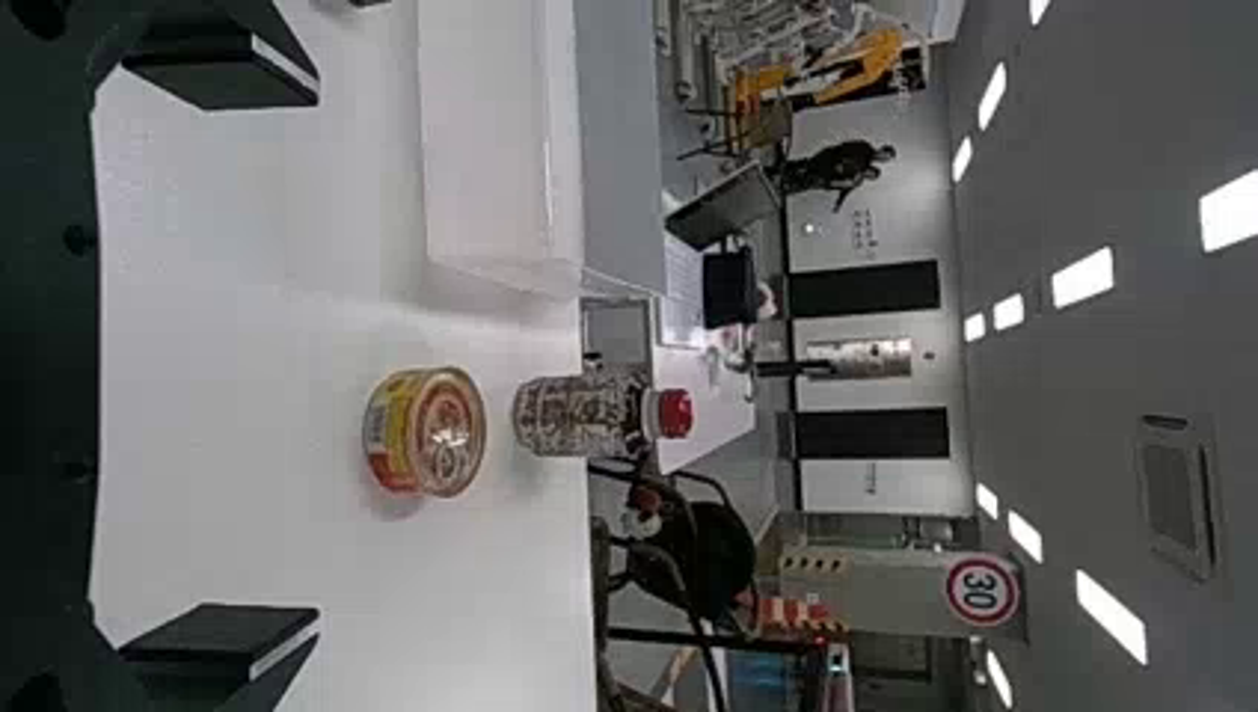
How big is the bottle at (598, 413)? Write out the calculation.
Real size ≈ 14.0 cm
Endpoints: (514, 413), (692, 413)
Apparent size = 692 − 514 = 178 px
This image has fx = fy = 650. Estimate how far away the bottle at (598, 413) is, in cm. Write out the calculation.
Depth = focal length × real size / apparent size = 650 × 14.0 / 178 = 51.1 cm
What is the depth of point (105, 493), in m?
0.23
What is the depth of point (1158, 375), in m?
3.58
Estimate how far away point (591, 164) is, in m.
0.67
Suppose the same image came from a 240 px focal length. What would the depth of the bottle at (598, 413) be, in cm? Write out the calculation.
Depth = focal length × real size / apparent size = 240 × 14.0 / 178 = 18.9 cm
